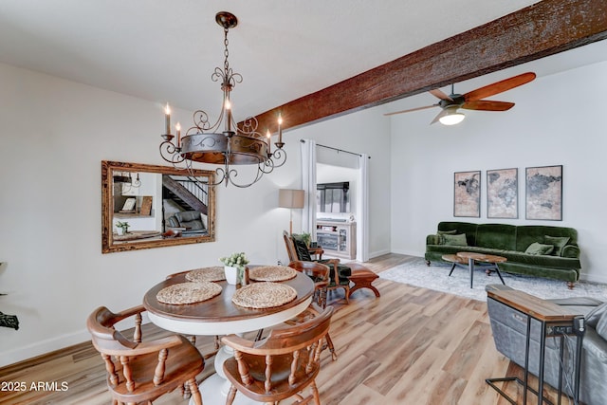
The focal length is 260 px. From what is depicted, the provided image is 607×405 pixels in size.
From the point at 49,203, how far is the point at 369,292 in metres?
4.13

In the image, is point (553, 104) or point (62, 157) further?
point (553, 104)

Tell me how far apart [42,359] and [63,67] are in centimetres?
262

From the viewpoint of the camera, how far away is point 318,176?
775 cm

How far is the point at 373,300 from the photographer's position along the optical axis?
151 inches

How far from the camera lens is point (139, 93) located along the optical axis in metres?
2.83

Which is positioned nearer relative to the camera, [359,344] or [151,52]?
[151,52]

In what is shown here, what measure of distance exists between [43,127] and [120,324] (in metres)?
2.13

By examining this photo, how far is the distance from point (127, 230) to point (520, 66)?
6501mm

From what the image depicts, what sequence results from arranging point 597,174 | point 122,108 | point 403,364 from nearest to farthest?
point 403,364 → point 122,108 → point 597,174

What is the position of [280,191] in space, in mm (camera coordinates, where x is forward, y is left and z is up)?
(4219, 378, 185)

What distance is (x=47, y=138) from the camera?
2443 mm

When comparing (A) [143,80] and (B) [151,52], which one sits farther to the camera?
(A) [143,80]

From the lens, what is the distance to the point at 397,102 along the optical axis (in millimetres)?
6227

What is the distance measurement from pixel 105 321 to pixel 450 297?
4242 mm

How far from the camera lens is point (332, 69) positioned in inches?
88.8

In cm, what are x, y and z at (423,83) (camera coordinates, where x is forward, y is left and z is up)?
(194, -90, 89)

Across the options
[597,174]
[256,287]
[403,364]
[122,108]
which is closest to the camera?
[256,287]

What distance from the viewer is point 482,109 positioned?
3668mm

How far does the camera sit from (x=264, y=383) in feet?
4.53

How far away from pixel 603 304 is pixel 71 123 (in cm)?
467

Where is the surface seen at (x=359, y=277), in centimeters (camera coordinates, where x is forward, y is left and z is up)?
(385, -84, -111)

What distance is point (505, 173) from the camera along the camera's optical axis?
222 inches
